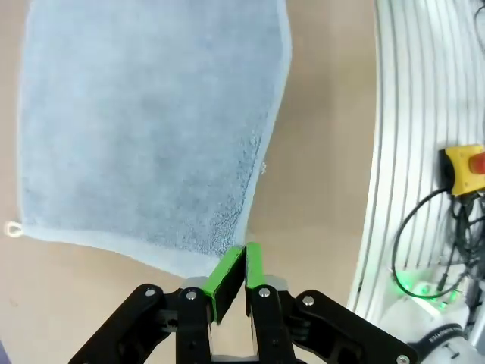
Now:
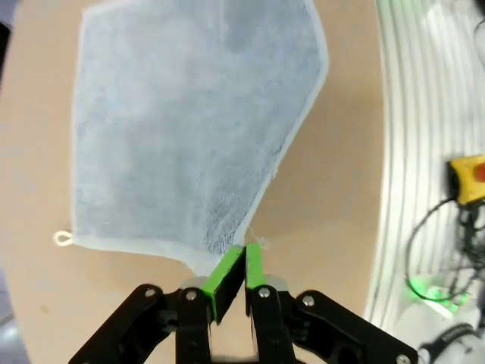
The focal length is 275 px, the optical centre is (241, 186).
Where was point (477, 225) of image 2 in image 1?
[470, 219]
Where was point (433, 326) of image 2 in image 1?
[420, 325]
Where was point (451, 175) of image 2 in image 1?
[444, 164]
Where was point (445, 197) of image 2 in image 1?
[437, 187]
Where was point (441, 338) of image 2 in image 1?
[428, 339]
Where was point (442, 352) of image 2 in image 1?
[429, 354]
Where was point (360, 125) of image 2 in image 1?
[346, 104]
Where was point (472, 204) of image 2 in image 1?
[466, 196]
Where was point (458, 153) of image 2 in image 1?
[452, 141]
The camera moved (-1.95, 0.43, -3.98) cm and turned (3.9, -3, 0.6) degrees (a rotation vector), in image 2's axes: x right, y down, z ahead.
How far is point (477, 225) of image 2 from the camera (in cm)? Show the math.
Same point in image 1: (470, 219)
Lens distortion: too large to triangulate
Estimated depth ≈ 41.9 cm
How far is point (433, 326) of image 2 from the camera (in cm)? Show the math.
Same point in image 1: (420, 325)
Lens distortion: too large to triangulate
Estimated depth ≈ 35.3 cm
